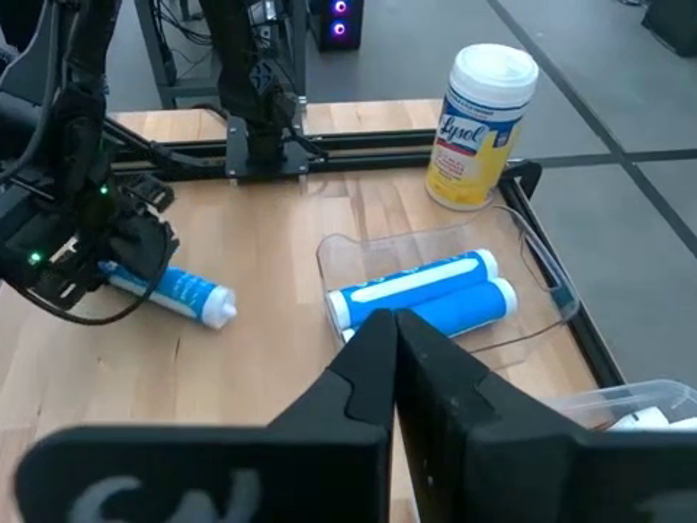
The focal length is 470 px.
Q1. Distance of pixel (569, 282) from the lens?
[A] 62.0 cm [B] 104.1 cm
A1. [A] 62.0 cm

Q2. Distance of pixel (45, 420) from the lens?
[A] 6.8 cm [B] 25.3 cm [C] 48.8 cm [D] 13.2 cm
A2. [C] 48.8 cm

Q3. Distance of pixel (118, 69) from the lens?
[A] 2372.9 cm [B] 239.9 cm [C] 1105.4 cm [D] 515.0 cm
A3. [B] 239.9 cm

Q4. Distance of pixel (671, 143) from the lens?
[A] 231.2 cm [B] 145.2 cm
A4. [A] 231.2 cm

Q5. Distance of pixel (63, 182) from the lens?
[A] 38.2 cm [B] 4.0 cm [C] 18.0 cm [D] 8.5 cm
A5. [A] 38.2 cm

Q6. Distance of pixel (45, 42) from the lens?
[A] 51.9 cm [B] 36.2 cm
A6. [B] 36.2 cm

